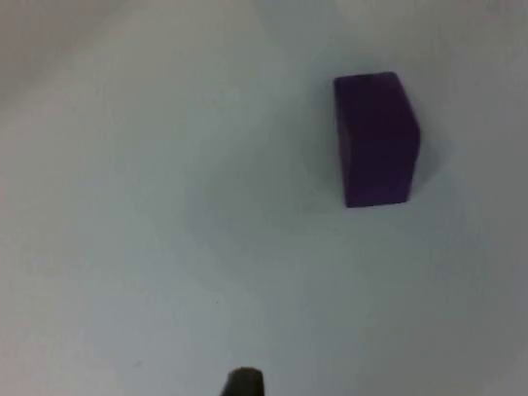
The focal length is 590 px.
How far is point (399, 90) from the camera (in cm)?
25.3
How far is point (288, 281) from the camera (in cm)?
27.0
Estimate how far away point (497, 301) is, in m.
0.28
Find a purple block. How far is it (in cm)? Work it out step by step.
Pixel: (377, 126)
Edge pixels: (373, 74), (385, 203)
Apparent size = √((385 − 373)² + (203 − 74)²) = 130 px
Physical size ≈ 5.7 cm
Distance = focal length × physical size ÷ apparent size = 590 × 5.7 ÷ 130 = 25.9 cm
